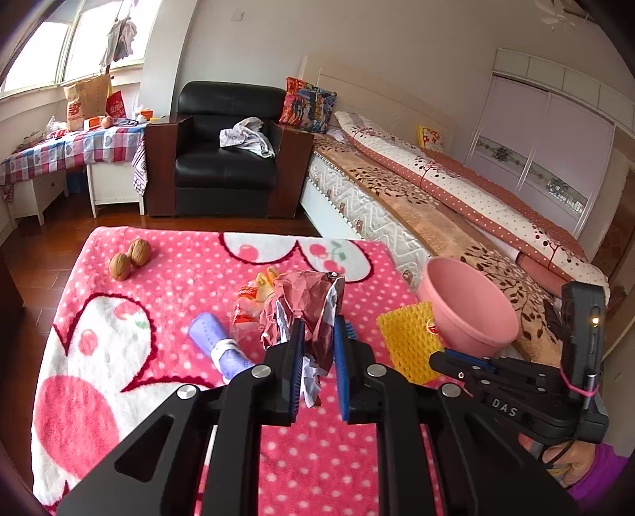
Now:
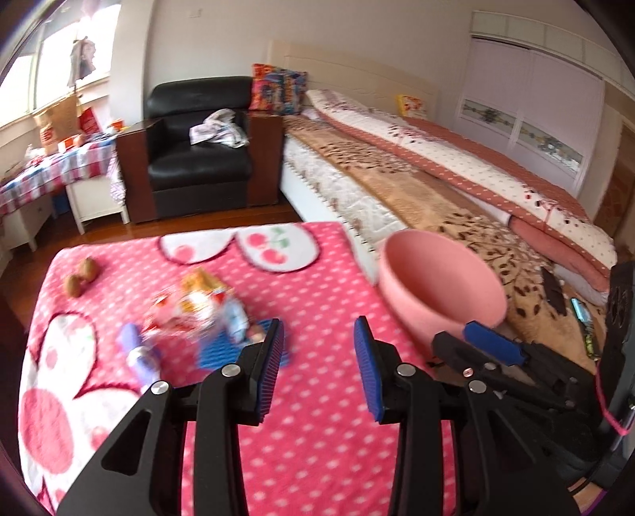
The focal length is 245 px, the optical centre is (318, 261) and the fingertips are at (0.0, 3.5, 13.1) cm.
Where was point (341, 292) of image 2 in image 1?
[394, 304]
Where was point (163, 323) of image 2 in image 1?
[254, 317]
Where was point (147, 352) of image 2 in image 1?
[235, 345]
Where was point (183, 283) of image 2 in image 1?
[258, 280]
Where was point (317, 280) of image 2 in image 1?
[373, 292]
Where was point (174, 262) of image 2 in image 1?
[239, 260]
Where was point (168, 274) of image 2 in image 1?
[233, 271]
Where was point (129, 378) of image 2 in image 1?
[200, 372]
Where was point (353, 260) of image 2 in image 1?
[400, 278]
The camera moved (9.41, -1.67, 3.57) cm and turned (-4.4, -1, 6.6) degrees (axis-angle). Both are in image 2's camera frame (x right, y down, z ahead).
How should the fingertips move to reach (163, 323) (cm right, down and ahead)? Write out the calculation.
Match in image 1: (254, 317)
Lens distortion: too large to triangulate
Depth ≈ 19.0 cm
Right of the camera ≈ -14.4 cm
Down from the camera ≈ 5.7 cm
Offset = (right, down, depth) - fingertips = (-14.4, 5.7, 19.0) - (0.0, 3.5, 13.1) = (-14.4, 2.2, 5.9) cm
If I closed now, would that point be between the fingertips? no
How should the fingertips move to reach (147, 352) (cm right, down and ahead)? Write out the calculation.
Match in image 1: (235, 345)
Lens distortion: too large to triangulate
Depth ≈ 16.7 cm
Right of the camera ≈ -15.2 cm
Down from the camera ≈ 8.0 cm
Offset = (right, down, depth) - fingertips = (-15.2, 8.0, 16.7) - (0.0, 3.5, 13.1) = (-15.2, 4.5, 3.6) cm
If I closed now, would that point be between the fingertips? no
